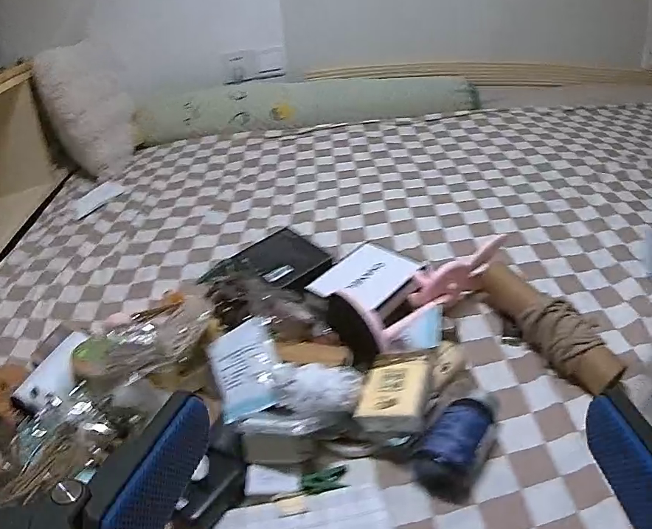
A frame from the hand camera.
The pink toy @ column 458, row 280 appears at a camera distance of 0.488 meters.
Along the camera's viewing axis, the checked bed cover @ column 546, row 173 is 0.788 meters out.
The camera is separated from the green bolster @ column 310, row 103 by 1.083 meters.
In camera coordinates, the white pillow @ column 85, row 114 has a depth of 0.858 meters.
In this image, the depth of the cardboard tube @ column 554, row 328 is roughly 0.417 meters.
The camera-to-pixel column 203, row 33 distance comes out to 1.069 meters.
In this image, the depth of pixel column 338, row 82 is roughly 1.107 meters.
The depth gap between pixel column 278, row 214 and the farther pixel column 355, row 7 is 0.300 meters.
